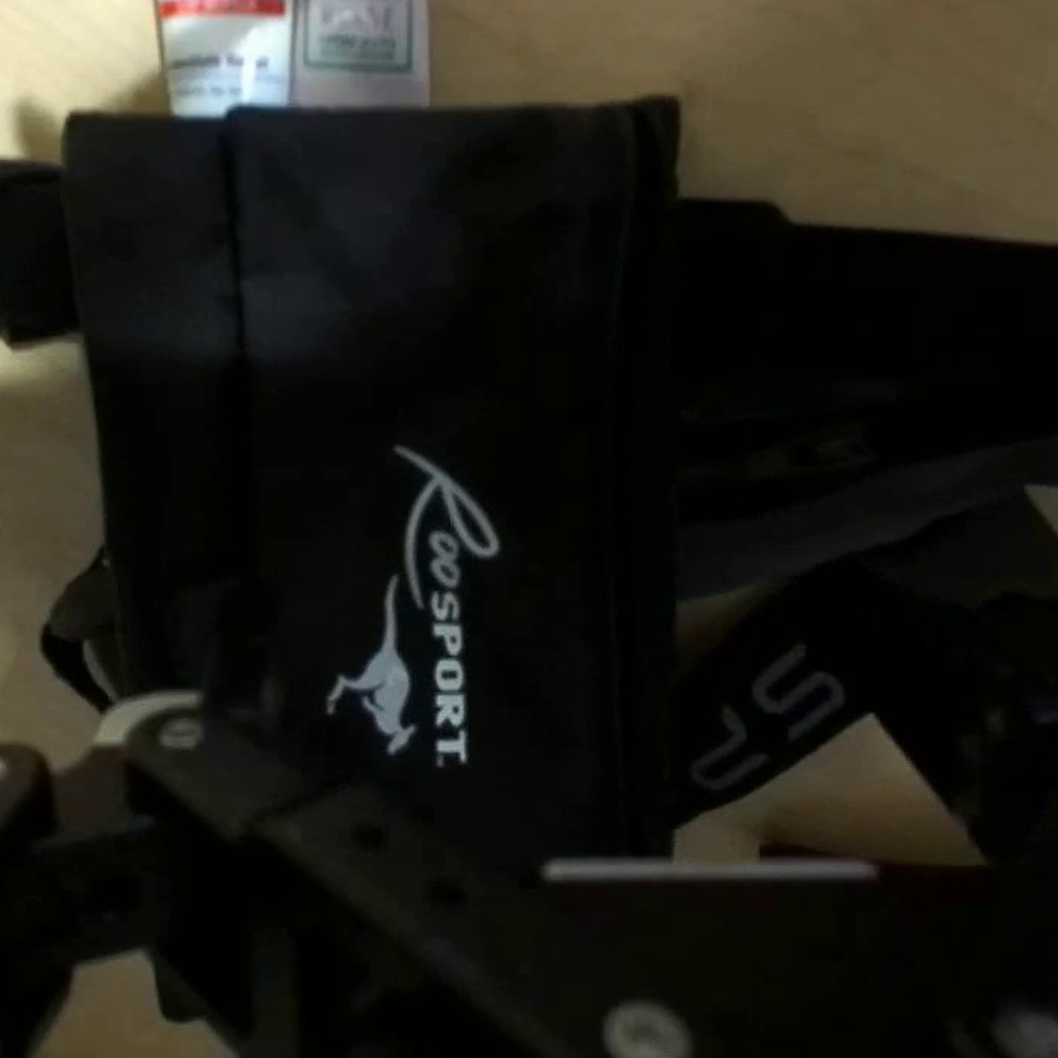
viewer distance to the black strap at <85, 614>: 211 mm
